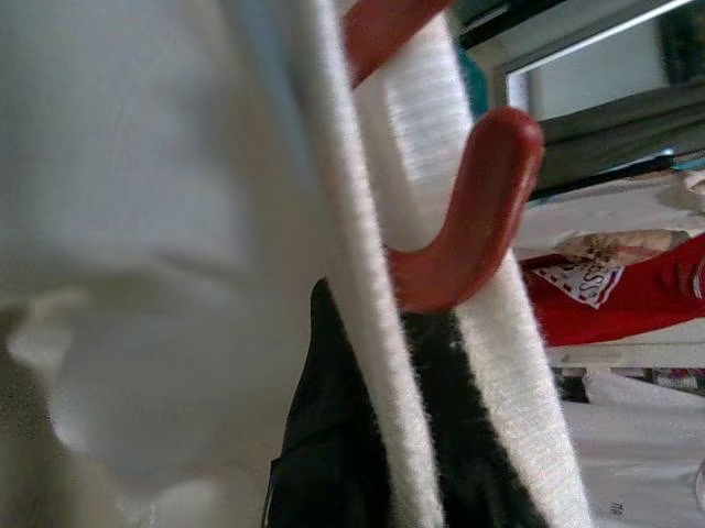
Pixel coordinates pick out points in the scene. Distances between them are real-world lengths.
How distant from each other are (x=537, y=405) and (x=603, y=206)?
0.864 metres

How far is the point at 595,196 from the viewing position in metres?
0.855

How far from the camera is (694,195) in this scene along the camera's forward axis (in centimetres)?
73.5

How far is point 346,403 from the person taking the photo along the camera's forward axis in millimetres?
62

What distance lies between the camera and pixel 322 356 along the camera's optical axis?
0.214 ft

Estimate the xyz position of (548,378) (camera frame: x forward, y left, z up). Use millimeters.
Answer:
(74, -33, -20)

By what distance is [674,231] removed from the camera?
68.1 cm

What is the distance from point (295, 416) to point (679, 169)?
3.154ft

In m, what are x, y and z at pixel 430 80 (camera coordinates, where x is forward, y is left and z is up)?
(0.074, -0.013, 0.030)

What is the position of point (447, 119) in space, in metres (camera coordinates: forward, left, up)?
(0.074, -0.016, 0.023)

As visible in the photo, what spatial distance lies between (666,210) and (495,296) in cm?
83.2

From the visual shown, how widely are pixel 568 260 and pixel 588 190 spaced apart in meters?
0.166

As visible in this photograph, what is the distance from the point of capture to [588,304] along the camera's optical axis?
747 millimetres

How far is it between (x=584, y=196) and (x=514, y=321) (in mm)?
917

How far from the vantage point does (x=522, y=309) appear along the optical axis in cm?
7.1

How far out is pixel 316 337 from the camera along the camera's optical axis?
6.6cm

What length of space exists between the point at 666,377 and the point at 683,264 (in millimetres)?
271

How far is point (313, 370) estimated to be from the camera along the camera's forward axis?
0.066m
